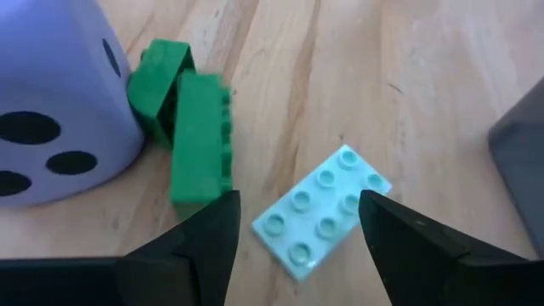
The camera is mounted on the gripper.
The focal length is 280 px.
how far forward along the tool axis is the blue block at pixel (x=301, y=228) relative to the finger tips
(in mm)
10 mm
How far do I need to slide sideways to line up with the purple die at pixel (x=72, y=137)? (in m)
left by 0.085 m
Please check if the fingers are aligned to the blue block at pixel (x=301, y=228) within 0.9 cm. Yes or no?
no
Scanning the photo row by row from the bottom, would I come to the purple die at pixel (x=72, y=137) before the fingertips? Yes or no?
no
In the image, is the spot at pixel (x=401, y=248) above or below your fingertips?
below
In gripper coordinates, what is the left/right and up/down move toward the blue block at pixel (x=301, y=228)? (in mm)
right by 2 mm, down by 20 mm
